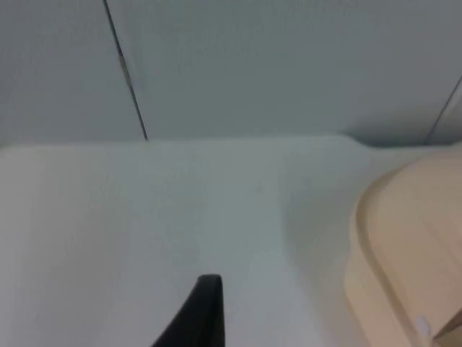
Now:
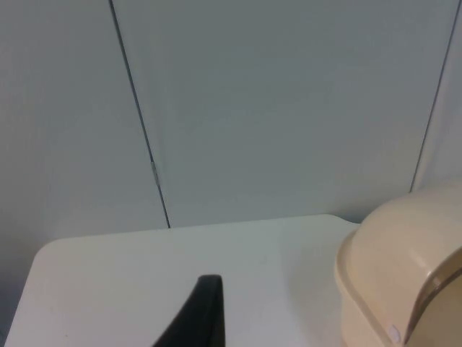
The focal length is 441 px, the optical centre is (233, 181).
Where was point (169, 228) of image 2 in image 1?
[145, 140]
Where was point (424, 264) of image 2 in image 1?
out of view
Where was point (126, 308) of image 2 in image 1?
[91, 236]
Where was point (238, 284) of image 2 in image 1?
[225, 215]
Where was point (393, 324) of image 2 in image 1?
[423, 317]
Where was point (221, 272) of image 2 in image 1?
[206, 199]
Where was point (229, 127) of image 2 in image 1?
[227, 17]
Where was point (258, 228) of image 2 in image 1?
[253, 145]
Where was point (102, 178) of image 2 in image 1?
[56, 73]
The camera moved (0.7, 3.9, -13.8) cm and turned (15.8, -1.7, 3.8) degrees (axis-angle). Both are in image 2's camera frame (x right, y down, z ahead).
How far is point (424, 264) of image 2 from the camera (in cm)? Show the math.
Same point in image 1: out of view, so can't triangulate
Depth by eye ≈ 37.9 cm
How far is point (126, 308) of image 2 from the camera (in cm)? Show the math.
Same point in image 1: (91, 236)
Lens distortion: small
Without the rotation = (91, 236) rotated by (-15.8, 1.7, -3.8) degrees = (103, 376)
Parallax in y = 376 − 308 = 68 px
Pixels from centre = 376 − 181 = 195 px
Depth = (focal length × move down − pixels from centre × move ahead) / parallax = (441 × 3.9 − 195 × (-13.8)) / 68 = (1719.9 − (-2691)) / 68 = 4410.9 / 68 = 64.9 cm
